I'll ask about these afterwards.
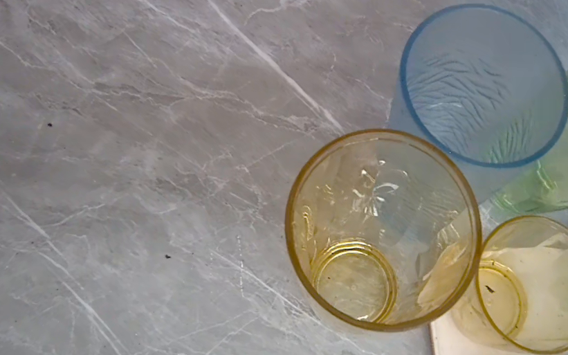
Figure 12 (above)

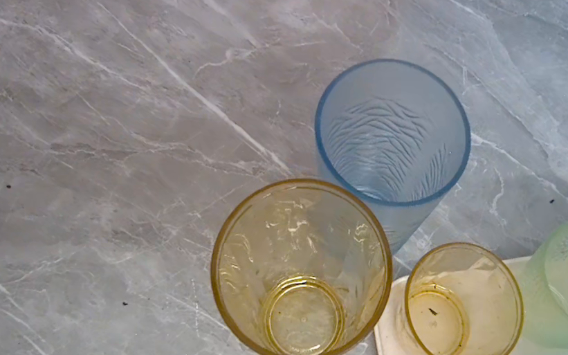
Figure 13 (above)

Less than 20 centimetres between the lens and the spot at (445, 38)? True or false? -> False
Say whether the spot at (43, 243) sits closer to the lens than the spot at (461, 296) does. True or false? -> False
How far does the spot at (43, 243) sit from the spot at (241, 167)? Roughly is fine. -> 15 centimetres
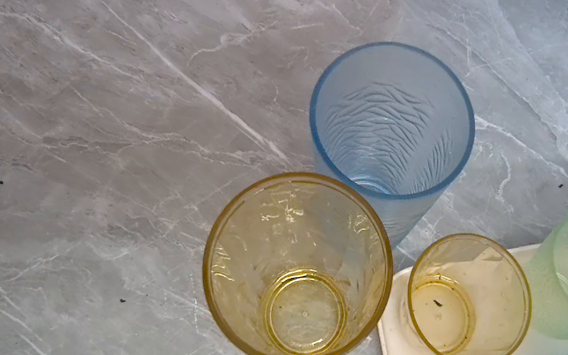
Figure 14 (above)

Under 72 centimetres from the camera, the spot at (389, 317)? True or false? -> True
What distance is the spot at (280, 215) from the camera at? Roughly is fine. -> 24 centimetres
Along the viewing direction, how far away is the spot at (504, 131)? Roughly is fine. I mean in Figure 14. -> 38 centimetres
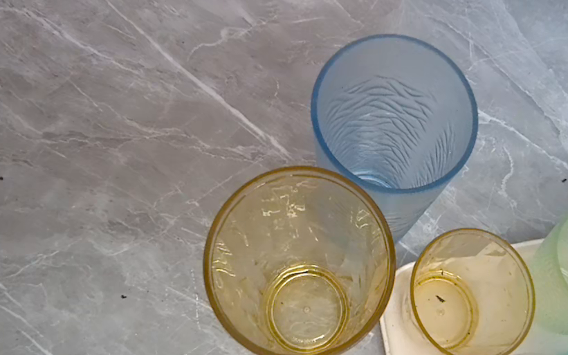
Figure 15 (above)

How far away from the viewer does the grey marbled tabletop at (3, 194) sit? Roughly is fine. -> 38 centimetres
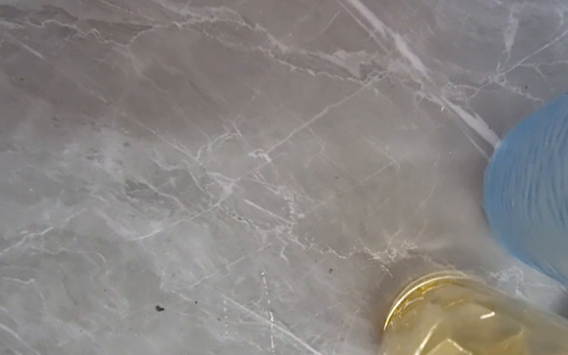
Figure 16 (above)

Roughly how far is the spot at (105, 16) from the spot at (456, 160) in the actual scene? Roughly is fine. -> 16 centimetres
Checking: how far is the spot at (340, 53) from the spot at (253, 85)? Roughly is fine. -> 4 centimetres
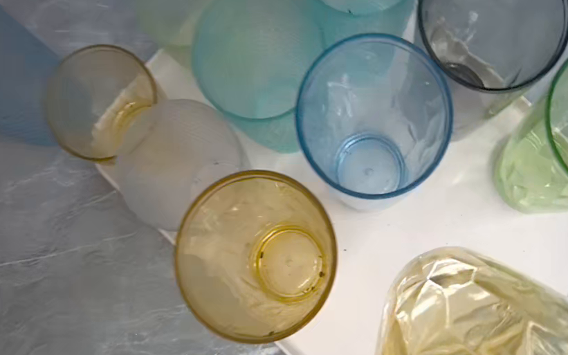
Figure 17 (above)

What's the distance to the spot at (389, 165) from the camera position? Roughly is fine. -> 38 centimetres
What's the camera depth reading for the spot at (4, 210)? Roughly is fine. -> 43 centimetres
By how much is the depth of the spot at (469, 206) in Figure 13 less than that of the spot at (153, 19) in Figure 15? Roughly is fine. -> 6 centimetres
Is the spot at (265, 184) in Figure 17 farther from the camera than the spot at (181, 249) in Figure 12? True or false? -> False
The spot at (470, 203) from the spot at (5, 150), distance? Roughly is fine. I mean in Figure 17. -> 39 centimetres
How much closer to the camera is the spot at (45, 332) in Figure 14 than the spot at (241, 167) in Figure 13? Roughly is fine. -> 5 centimetres
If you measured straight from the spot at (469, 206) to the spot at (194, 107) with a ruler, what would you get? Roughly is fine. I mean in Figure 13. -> 24 centimetres
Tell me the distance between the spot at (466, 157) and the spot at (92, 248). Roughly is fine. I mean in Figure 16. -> 17 centimetres
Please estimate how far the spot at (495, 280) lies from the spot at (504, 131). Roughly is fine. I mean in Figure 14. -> 15 centimetres
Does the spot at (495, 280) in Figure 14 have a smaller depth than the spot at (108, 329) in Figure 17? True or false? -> True
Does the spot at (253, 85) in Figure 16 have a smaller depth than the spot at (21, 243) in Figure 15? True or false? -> True
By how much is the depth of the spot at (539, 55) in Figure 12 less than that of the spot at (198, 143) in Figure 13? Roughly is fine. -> 18 centimetres
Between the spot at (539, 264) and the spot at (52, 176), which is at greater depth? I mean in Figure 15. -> The spot at (52, 176)
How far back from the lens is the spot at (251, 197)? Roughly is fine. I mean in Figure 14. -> 22 centimetres
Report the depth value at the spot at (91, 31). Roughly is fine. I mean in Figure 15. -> 43 centimetres
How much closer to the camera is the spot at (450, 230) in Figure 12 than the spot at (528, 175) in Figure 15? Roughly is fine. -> 15 centimetres
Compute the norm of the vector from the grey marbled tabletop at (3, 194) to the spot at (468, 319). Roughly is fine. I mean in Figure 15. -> 35 centimetres
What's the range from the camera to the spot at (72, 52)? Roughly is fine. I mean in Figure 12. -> 40 centimetres
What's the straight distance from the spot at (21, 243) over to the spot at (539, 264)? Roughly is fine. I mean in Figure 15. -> 36 centimetres
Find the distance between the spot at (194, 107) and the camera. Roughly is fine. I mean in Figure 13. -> 42 centimetres
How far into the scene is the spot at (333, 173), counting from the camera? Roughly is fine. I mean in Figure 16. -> 21 centimetres
